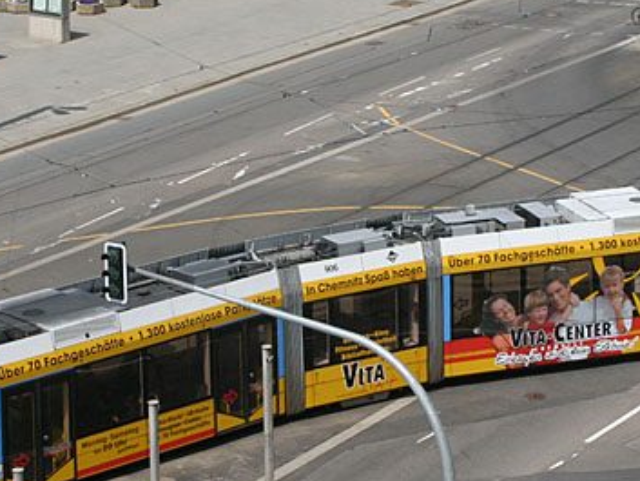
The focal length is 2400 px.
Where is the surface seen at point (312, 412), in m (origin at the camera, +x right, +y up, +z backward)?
(-0.13, -3.11, -43.19)

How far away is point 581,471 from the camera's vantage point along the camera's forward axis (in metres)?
40.4

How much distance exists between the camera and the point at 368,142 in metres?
62.4

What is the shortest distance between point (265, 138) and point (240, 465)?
23050 mm

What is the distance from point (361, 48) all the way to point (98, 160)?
15141 mm

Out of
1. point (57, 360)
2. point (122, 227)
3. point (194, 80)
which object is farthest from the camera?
point (194, 80)

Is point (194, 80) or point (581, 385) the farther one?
point (194, 80)

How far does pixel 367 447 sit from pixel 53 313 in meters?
6.21

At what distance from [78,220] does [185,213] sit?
8.17 feet

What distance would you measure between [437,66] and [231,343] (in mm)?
31251

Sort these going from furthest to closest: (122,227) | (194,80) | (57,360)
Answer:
1. (194,80)
2. (122,227)
3. (57,360)

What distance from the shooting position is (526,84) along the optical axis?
226 feet

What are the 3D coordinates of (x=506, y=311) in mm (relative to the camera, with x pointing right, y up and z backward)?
(3476, -1316, -44558)

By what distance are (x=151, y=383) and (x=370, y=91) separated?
29260mm

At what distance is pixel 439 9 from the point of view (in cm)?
7947

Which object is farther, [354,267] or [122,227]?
[122,227]

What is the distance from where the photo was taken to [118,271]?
33.6 metres

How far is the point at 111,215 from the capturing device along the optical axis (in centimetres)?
5611

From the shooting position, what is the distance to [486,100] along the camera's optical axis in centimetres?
6686

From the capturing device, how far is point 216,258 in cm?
4307

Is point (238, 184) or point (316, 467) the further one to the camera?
point (238, 184)

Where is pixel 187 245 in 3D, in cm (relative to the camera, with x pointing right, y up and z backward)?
(-294, -12, -5325)

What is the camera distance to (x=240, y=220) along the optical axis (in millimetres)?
55313
